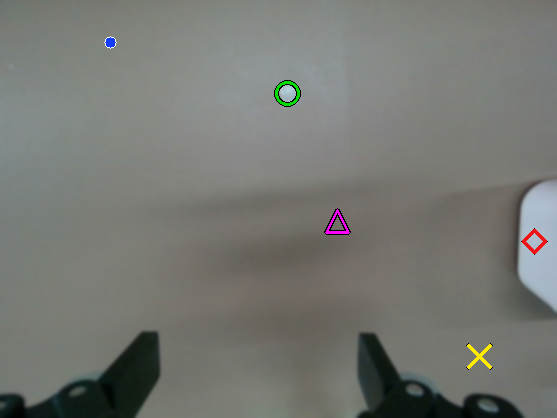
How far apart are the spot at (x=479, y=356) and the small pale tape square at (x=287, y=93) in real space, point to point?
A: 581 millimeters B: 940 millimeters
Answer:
A
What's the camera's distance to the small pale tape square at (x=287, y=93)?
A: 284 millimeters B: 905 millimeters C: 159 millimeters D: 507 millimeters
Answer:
D
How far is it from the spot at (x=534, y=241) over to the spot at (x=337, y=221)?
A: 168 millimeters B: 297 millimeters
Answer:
B
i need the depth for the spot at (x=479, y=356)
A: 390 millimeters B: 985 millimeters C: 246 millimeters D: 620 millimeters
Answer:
D
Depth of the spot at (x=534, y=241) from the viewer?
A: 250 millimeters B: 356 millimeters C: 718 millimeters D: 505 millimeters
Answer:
D
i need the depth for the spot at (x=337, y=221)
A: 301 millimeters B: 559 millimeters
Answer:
B
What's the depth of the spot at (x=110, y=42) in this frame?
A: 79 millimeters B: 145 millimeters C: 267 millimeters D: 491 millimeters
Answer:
D
